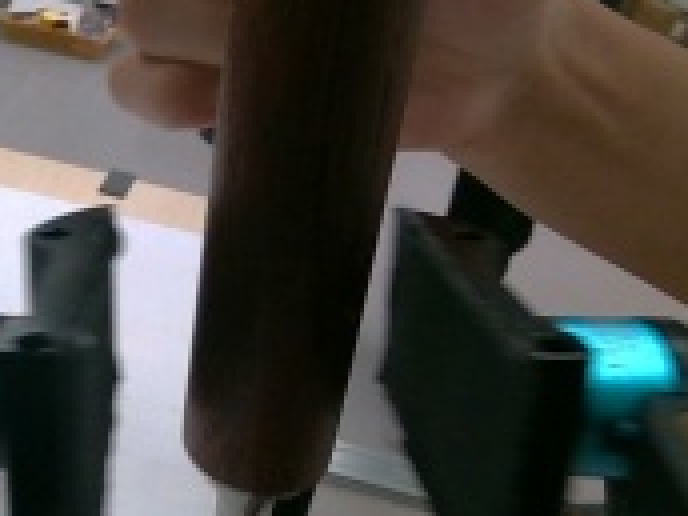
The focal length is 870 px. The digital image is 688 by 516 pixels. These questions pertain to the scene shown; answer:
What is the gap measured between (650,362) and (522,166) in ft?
0.599

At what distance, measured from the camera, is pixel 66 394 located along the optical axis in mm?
78

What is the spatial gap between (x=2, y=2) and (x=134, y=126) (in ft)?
4.196

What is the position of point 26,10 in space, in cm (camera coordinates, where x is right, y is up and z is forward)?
(-113.4, 89.4, 295.1)

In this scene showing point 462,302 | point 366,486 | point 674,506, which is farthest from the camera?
point 366,486

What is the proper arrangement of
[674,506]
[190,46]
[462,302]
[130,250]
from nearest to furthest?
[674,506] → [462,302] → [190,46] → [130,250]

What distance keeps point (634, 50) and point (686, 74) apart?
0.060ft

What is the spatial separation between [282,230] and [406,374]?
0.110 feet

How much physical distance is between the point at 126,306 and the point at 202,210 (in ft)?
0.576

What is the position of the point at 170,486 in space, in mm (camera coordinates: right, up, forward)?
(-76, -100, 374)

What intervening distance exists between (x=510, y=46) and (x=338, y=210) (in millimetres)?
158

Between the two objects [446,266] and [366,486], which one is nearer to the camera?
[446,266]

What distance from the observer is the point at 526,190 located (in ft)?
0.893

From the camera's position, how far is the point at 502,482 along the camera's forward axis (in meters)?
0.085

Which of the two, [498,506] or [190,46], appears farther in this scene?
[190,46]

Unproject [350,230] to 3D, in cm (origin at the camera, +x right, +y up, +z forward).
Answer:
(0.0, 0.3, 9.1)

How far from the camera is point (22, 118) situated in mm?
2370

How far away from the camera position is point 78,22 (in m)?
3.019

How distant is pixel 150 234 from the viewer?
22.53 inches

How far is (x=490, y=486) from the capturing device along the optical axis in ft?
0.287

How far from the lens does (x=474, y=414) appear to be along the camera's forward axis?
0.091m

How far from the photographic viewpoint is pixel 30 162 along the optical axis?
0.646 metres

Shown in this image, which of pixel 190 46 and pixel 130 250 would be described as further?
pixel 130 250
